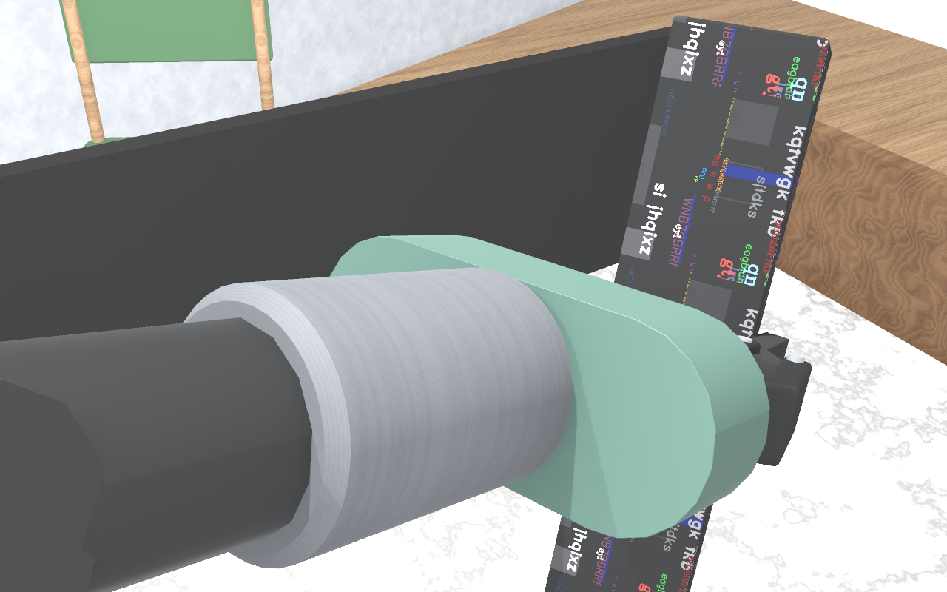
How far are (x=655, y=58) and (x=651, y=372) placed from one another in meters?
0.76

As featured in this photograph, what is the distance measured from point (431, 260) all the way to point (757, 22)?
15.323 ft

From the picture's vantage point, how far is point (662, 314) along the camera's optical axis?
0.21 m

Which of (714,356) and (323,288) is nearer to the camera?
(323,288)

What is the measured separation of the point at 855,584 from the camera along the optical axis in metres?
0.59

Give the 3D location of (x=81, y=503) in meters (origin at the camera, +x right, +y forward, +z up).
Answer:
(-0.051, 0.122, -0.027)

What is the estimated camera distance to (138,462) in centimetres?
13.0

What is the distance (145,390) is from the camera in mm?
135

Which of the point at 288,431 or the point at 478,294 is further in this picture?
the point at 478,294

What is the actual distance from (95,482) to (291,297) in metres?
0.05

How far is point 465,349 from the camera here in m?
0.18

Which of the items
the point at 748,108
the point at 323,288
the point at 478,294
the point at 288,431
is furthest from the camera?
the point at 748,108

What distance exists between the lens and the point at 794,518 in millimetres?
640

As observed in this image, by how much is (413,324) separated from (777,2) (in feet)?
16.76

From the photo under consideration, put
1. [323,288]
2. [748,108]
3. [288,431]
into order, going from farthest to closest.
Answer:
[748,108] > [323,288] > [288,431]

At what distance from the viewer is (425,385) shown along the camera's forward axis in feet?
0.56

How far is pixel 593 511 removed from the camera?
0.21m

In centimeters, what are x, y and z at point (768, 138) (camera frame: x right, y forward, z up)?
(8.6, 27.3, 4.6)

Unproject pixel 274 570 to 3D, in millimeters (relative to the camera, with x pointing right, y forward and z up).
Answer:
(-126, 592, -173)

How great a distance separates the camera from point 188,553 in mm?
143

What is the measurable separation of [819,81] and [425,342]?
6.29 inches

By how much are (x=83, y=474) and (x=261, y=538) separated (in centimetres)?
4.6

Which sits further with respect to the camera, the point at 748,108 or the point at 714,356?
the point at 748,108
